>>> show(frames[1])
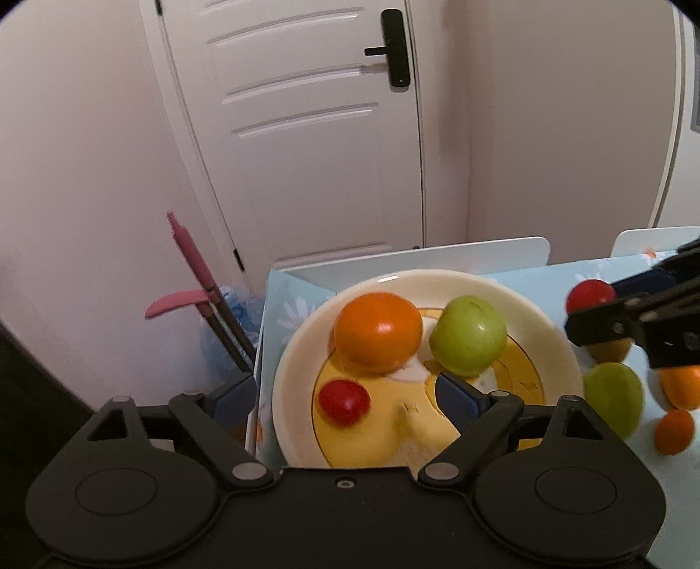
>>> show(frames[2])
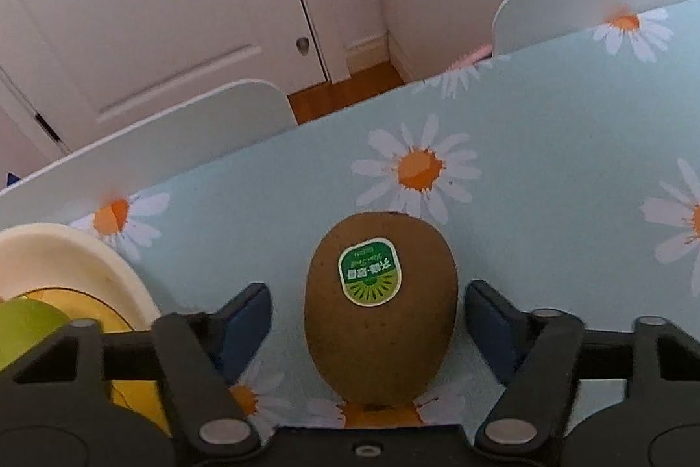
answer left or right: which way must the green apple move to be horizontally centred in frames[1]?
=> left
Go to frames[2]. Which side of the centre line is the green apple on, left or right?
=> left
